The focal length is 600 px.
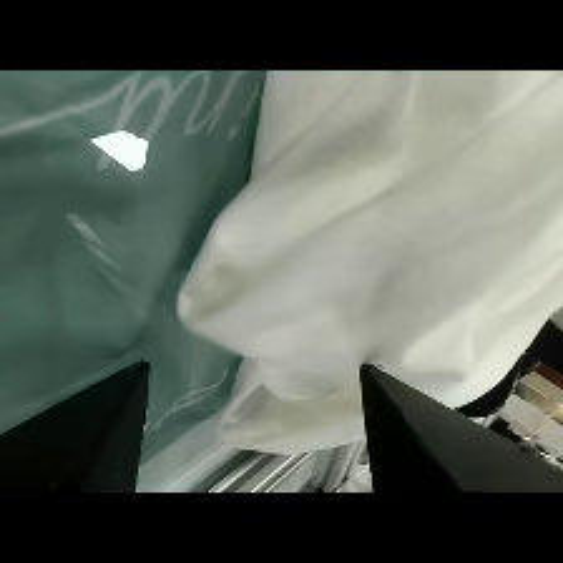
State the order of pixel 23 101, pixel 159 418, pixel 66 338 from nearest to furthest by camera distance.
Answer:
pixel 23 101, pixel 66 338, pixel 159 418

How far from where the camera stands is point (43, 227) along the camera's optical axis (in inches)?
4.96

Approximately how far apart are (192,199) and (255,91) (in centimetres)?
3.1

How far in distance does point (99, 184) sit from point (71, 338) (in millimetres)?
42

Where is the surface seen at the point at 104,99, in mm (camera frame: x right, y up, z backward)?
(-32, 39, -121)

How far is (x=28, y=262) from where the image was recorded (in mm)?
128

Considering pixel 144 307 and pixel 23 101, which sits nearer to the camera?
pixel 23 101

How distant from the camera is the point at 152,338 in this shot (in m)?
0.176

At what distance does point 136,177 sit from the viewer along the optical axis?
0.138 meters

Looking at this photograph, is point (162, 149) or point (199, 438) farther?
point (199, 438)

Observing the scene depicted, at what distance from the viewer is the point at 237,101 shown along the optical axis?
0.487ft

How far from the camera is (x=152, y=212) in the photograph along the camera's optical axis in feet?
0.484

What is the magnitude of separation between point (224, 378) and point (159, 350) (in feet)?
0.151

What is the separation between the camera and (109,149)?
12.8 cm

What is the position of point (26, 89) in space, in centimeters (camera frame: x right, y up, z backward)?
(-4.2, 3.6, -10.8)

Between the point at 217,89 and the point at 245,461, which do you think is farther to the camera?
the point at 245,461

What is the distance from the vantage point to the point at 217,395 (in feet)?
0.741

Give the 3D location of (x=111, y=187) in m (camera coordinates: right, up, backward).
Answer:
(-0.033, 0.023, -0.134)

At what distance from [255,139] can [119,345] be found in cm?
6.7

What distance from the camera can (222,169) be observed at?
158mm

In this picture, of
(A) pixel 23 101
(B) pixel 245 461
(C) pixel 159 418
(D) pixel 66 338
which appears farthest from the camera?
(B) pixel 245 461

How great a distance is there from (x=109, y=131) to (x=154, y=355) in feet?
0.252
